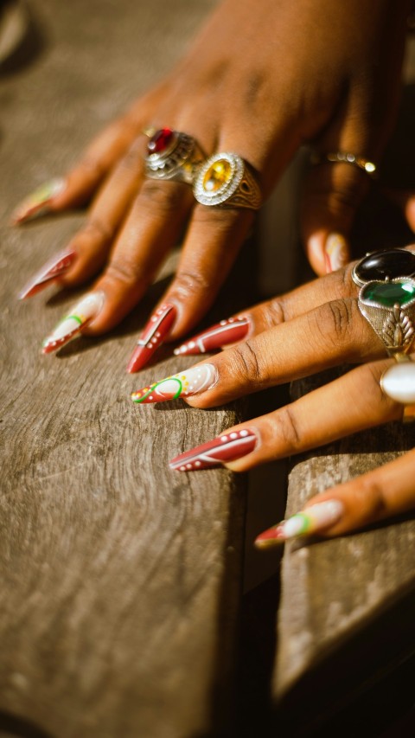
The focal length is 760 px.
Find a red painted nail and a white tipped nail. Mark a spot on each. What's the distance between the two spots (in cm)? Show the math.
Red painted nail: at (216, 451), depth ≈ 19.7 cm
White tipped nail: at (74, 321), depth ≈ 24.0 cm
Gap in the image plane ≈ 5.7 cm
Depth gap = 24.0 − 19.7 = 4.3 cm
Distance = √(gap in the image plane² + depth gap²) = √(5.7² + 4.3²) = 7.1 cm
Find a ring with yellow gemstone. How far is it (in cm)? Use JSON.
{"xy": [226, 182], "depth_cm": 23.9}
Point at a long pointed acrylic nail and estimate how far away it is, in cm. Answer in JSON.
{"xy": [303, 523], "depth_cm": 18.2}
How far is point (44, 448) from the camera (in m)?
0.21
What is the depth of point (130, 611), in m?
0.17
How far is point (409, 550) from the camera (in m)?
0.18
